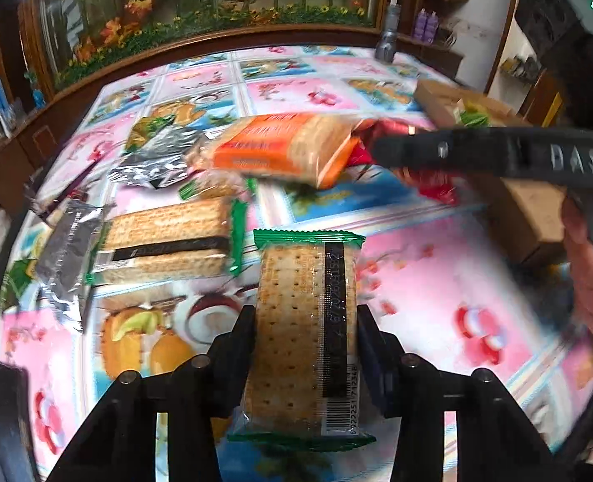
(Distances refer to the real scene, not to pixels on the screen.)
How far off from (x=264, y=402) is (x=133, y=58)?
1.313 m

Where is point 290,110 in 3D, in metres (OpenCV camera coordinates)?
(-0.008, -0.148, 0.265)

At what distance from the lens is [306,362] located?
0.320 ft

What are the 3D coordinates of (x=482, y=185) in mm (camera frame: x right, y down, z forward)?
(173, -53, 189)

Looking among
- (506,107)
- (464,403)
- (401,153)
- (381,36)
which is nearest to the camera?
(464,403)

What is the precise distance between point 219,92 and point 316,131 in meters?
0.231

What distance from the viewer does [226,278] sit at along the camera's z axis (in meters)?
0.144

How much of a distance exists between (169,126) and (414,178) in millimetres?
217

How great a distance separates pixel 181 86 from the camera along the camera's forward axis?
0.345 meters

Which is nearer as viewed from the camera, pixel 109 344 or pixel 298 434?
pixel 298 434

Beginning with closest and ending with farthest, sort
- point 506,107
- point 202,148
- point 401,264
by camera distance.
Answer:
point 401,264 < point 202,148 < point 506,107

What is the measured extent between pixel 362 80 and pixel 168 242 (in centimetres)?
38.0

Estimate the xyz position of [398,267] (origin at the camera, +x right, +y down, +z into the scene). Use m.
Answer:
(0.062, 0.016, 0.149)

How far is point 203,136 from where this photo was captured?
19.3 cm

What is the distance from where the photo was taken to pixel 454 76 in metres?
1.231

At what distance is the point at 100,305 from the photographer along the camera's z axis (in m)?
0.129

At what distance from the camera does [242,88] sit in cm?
31.2

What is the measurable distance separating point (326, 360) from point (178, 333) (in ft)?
0.267

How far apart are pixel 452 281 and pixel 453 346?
0.044 meters

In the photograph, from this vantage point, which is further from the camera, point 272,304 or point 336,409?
point 272,304

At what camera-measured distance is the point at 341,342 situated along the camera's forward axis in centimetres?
10.1

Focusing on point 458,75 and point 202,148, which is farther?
point 458,75

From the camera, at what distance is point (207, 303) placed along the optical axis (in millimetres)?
134
